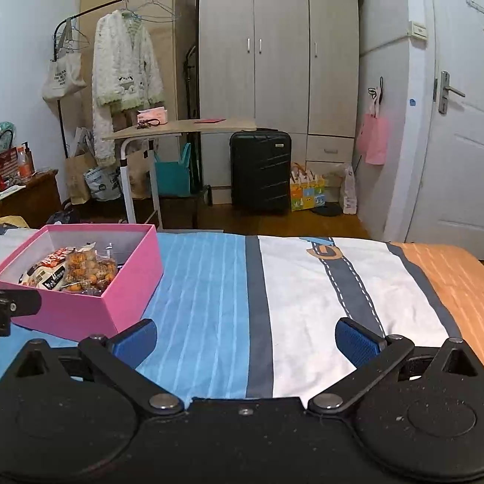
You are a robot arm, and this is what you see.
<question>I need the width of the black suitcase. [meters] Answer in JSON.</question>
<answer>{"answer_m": 0.351}</answer>
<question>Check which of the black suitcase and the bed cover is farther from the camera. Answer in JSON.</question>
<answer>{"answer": "black suitcase"}</answer>
